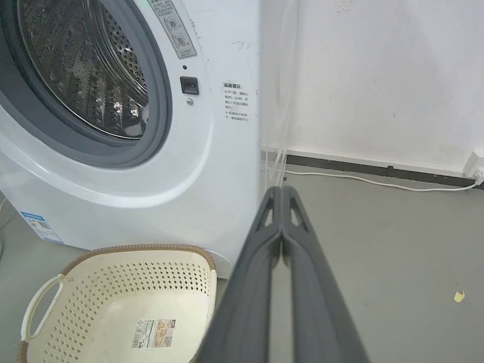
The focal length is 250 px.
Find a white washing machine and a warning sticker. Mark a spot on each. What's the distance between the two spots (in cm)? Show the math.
White washing machine: pixel (125, 109), depth ≈ 63.4 cm
Warning sticker: pixel (154, 330), depth ≈ 51.2 cm
Offset in the image plane ≈ 52.2 cm
Depth offset = 63.4 - 51.2 = 12.2 cm
Straight-line distance = √(offset in the image plane² + depth offset²) = √(52.2² + 12.2²) = 53.6 cm
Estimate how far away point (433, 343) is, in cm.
52.1
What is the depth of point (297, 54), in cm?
74.7
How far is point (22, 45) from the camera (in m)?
0.417
